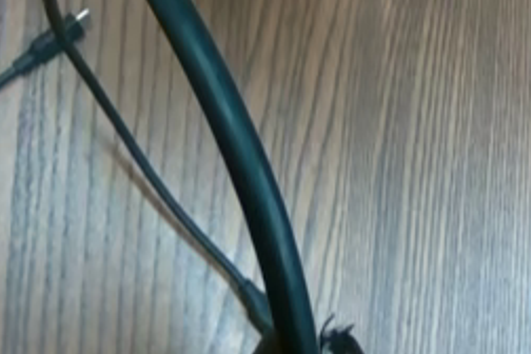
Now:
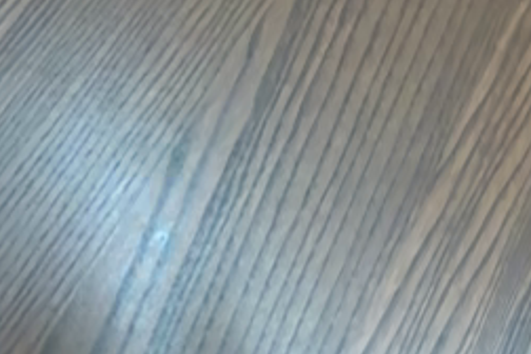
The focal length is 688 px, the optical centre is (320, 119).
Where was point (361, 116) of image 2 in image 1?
[146, 35]
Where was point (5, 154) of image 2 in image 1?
out of view
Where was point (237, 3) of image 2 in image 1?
out of view
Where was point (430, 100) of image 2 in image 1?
out of view
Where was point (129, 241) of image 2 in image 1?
out of view
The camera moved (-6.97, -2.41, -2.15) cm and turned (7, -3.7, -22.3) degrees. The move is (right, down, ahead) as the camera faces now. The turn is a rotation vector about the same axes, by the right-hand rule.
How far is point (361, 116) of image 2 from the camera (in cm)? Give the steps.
In image 1: (146, 35)
Lens distortion: small
Without the rotation = (146, 35) rotated by (-7, 3.7, 22.3) degrees = (221, 68)
Shift in x = 221 − 361 = -140 px
Pixels from centre = 221 − 320 = -99 px
Depth = (focal length × move right − pixels from centre × move ahead) / shift = (688 × (-6.97) − (-99) × (-2.15)) / (-140) = (-4795.36 − 212.85) / (-140) = -5008.21 / (-140) = 35.8 cm
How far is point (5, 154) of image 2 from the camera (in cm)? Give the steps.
In image 1: out of view, so can't triangulate
Depth ≈ 30.3 cm
